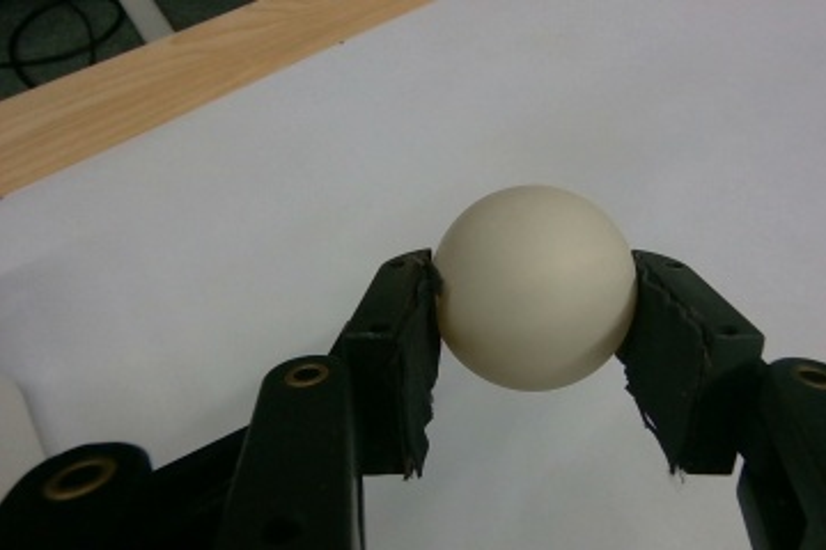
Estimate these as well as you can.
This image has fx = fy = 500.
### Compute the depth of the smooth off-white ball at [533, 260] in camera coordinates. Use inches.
3.3 in

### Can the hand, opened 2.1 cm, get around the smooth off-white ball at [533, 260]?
no

